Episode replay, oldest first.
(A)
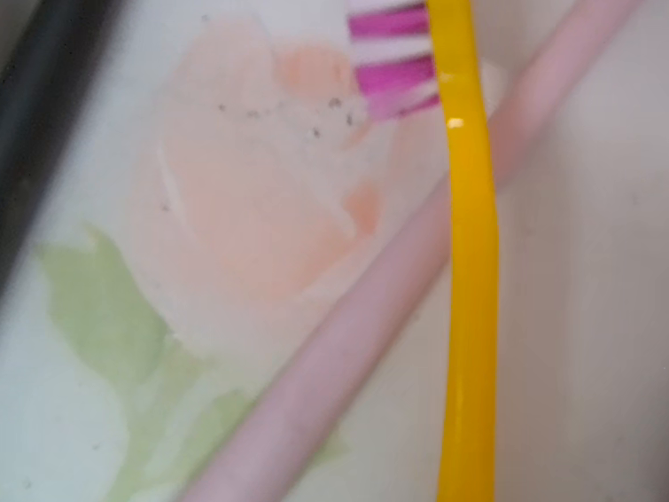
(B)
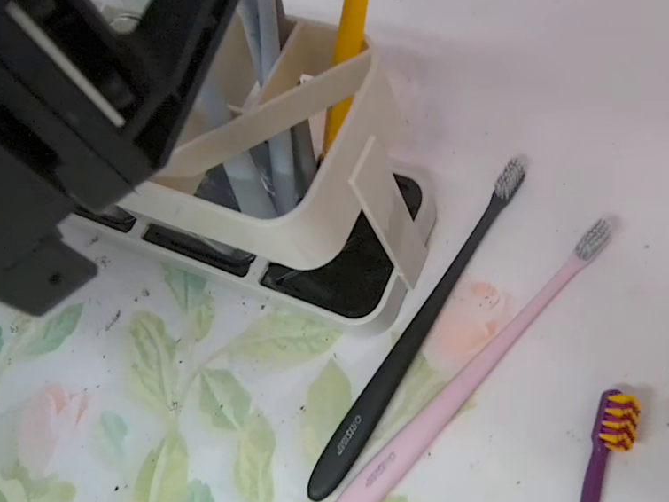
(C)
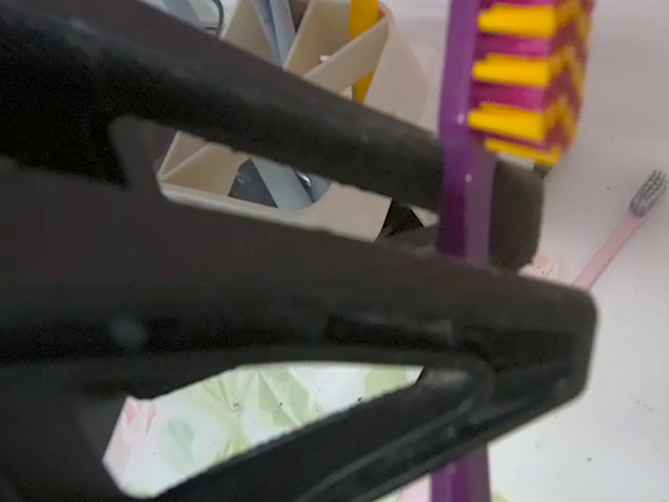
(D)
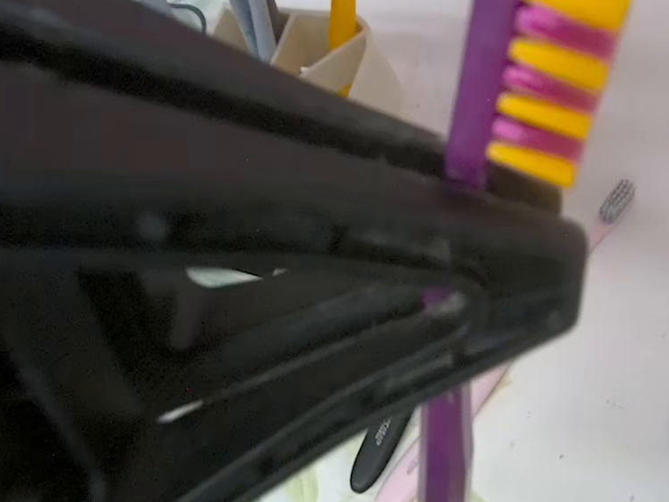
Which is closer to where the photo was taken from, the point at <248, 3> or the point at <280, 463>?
The point at <280, 463>.

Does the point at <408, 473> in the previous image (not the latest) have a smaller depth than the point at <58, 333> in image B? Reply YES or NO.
YES.

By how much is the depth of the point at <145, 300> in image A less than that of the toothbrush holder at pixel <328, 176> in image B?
10.9 cm.

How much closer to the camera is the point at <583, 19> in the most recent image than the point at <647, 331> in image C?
17.2 cm.

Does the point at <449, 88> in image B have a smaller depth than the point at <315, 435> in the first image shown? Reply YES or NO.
NO.

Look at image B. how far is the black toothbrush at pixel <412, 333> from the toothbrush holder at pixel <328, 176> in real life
10.9 cm.

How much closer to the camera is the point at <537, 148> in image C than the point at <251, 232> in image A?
2.9 cm.

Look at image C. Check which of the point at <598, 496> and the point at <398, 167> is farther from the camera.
The point at <598, 496>.

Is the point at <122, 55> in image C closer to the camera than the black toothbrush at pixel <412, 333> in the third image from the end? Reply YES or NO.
YES.

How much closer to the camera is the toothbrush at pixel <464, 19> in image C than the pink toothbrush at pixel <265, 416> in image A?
2.9 cm.

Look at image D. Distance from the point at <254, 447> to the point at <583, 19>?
6.3 cm.

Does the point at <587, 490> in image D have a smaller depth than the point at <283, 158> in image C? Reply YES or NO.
NO.

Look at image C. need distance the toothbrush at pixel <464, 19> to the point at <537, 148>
1.7 cm.

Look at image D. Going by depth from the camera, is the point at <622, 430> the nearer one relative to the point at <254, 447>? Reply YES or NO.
NO.

